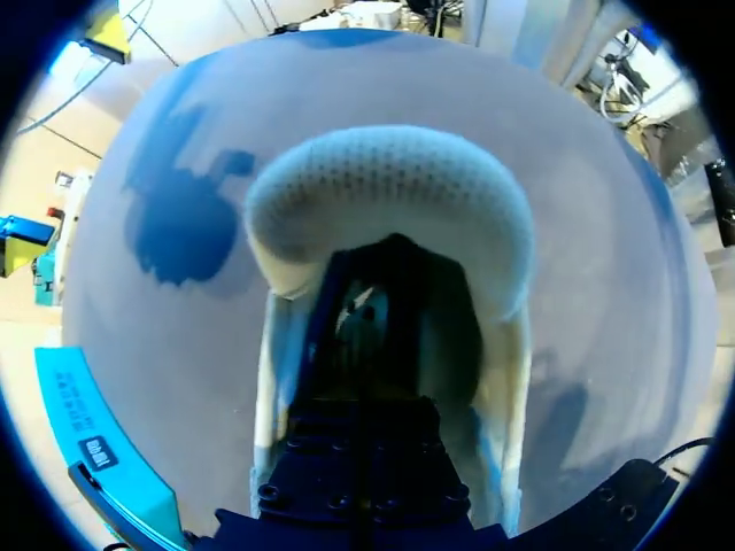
1. In the actual world, the point at (541,449) is how far from the point at (234,225) in cm? Answer in JSON.
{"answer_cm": 28.7}
2. Measure the straight-line distance from the point at (208,450) to the point at (422,125). (Unit: cm) Answer in JSON.
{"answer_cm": 32.3}
3. Which of these two is further from the camera: the point at (541,449), the point at (208,450)? Answer in JSON.
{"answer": "point at (208,450)"}
4. Q: distance between the point at (257,110) and the point at (445,100) in cm? Answer in JSON.
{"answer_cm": 17.3}
5. How far off is the point at (234,225) from whoever took this picture in cm? Answer in JSON.
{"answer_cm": 16.0}
6. Please tell me whether the point at (445,100) or the point at (257,110) is farther from the camera. Answer in JSON.
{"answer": "point at (257,110)"}
7. what is distance of the point at (422,125) to the camera
(Unit: cm) Answer in JSON.
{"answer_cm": 15.0}
8. What is the depth value of the point at (169,272) in cm? Answer in JSON.
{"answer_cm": 16.6}
